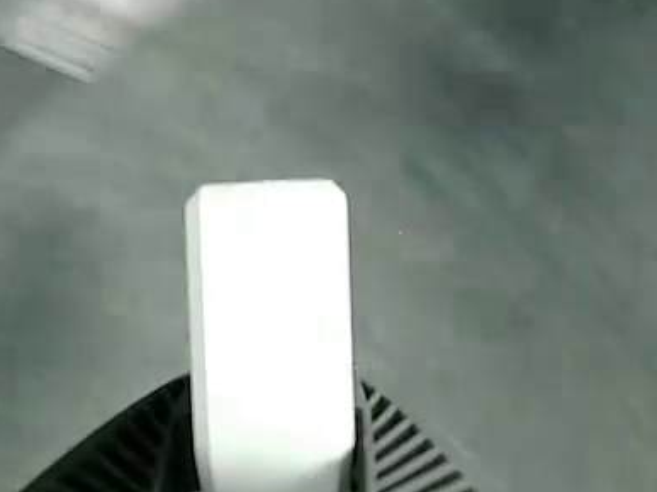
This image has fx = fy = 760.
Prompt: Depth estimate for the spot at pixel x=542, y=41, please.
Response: It's 7.5 inches away.

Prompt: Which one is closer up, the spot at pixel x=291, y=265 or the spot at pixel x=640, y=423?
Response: It looks like the spot at pixel x=291, y=265 is nearer.

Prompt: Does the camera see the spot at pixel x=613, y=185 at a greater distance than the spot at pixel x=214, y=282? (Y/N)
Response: Y.

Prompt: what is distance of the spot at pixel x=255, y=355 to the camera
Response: It's 4.3 inches away.

